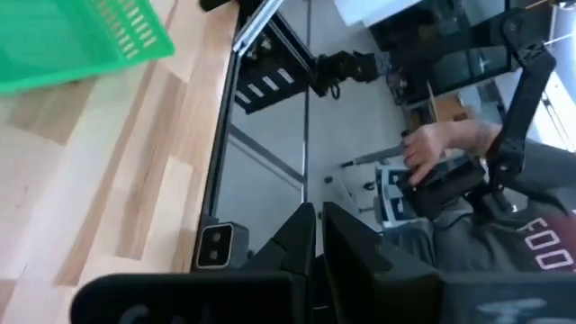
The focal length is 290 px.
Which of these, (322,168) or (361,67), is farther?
(322,168)

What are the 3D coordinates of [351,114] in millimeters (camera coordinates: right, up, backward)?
(772, 640, -3705)

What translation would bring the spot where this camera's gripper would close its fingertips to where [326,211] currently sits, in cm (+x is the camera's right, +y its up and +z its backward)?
(0.2, 0.4, 1.2)

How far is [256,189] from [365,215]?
1553 millimetres

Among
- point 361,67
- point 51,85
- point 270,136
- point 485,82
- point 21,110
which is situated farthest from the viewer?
point 485,82

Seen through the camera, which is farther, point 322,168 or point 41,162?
point 322,168

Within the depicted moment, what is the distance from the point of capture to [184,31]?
1.256 feet

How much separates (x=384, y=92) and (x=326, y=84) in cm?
518.1

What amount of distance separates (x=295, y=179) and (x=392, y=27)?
3.92m

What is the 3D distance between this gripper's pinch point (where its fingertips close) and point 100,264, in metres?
0.21

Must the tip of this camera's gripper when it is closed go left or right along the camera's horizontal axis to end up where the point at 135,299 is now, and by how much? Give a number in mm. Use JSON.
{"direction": "left", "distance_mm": 29}

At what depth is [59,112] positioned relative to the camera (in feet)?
0.77

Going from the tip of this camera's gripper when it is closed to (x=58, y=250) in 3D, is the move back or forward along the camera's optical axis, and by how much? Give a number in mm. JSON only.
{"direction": "forward", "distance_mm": 102}

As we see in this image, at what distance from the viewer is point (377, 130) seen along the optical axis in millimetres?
4545

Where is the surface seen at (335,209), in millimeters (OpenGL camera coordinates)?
(15, -15, -97)

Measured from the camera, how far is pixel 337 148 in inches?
117.92

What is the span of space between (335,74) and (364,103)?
3.85 meters

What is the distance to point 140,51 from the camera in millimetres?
289

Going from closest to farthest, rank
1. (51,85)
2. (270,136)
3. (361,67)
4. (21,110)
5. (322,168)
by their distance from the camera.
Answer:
(21,110)
(51,85)
(361,67)
(270,136)
(322,168)

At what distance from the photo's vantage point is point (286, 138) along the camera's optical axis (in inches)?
86.52

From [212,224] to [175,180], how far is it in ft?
0.20

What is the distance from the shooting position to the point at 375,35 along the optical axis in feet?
16.89

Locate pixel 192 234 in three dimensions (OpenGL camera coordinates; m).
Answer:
(-0.105, -0.074, -0.309)

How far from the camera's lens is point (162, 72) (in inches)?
13.12

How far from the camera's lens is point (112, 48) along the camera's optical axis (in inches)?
11.38

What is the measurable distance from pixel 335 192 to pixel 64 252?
253.6 centimetres
